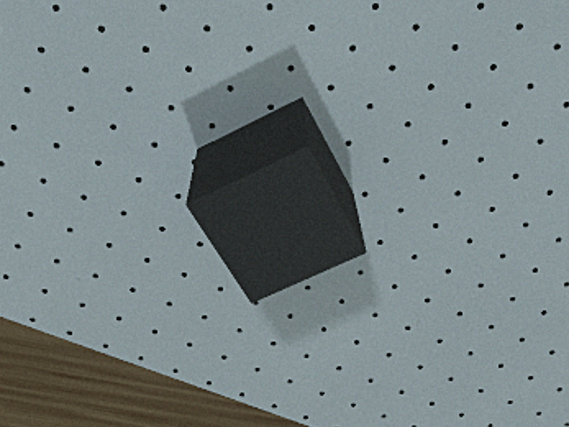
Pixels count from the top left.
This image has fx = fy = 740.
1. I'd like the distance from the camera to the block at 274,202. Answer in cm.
Approx. 20.3 centimetres.
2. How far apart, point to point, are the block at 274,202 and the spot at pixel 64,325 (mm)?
Approx. 110 millimetres.
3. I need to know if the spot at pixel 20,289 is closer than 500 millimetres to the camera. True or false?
True.
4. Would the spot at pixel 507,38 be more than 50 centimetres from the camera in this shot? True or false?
False.
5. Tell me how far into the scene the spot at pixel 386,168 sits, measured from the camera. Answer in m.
Approx. 0.240 metres.
